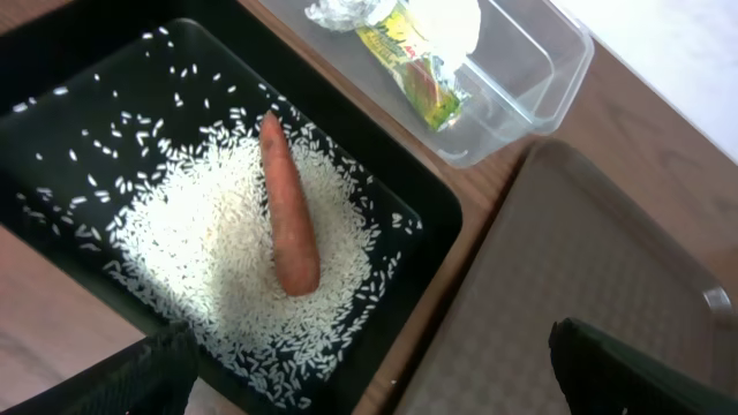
The axial distance from the jaws to the black tray @ [52, 50] is 7 in.
For the fingers to line up with the black tray @ [52, 50], the hand should shift 7 in to the left.
In the camera picture, the jaws need to travel toward the black tray @ [52, 50] by going up.
